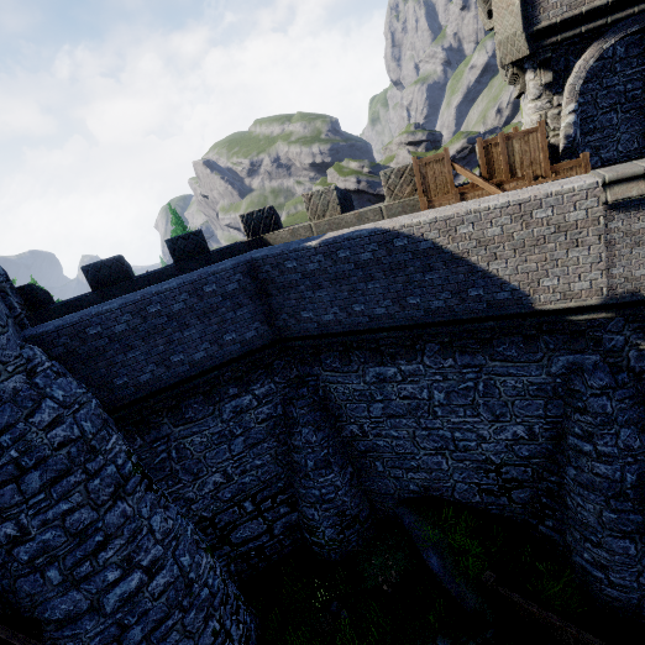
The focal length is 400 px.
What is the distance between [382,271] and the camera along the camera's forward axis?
32.3 feet

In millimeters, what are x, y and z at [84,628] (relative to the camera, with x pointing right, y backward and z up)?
(-4977, -8426, -6414)

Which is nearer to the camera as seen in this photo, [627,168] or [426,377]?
[627,168]

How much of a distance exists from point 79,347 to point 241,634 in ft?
29.5

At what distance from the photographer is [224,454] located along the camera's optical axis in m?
12.7

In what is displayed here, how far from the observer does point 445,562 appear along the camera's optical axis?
461 inches

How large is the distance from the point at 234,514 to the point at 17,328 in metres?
8.53

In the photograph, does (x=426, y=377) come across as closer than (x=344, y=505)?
Yes

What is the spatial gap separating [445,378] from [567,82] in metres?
8.59

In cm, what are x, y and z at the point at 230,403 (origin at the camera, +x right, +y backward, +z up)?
(-285, -1240, -252)

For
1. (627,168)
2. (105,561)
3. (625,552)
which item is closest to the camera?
(627,168)

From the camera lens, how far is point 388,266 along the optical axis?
972 centimetres

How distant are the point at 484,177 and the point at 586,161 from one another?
8.30 ft

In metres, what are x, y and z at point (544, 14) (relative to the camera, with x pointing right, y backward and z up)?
(5.57, -9.77, 7.73)

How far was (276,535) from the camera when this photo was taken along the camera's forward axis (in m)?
14.2

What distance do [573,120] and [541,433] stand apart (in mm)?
8536

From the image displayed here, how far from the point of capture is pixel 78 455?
8396 mm

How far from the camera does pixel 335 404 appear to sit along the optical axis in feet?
42.5

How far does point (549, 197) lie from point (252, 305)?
25.4 feet

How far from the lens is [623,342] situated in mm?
8941

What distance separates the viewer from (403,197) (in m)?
13.0

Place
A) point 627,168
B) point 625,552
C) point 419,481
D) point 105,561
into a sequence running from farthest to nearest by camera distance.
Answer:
point 419,481, point 625,552, point 105,561, point 627,168

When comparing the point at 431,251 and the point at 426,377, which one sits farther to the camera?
the point at 426,377
